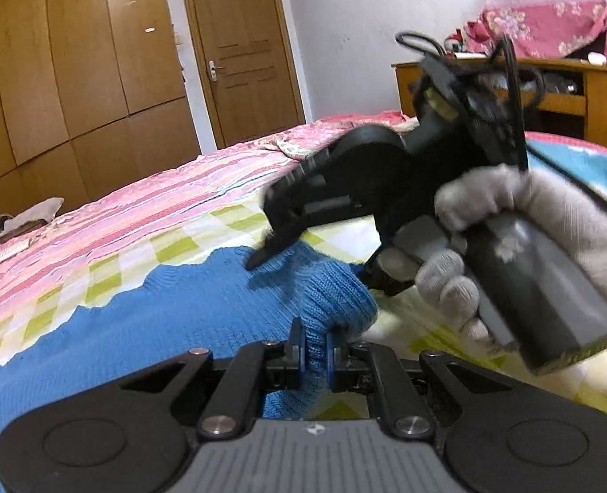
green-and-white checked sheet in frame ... true
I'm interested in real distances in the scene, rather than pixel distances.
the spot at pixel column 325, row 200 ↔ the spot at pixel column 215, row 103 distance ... 2.764m
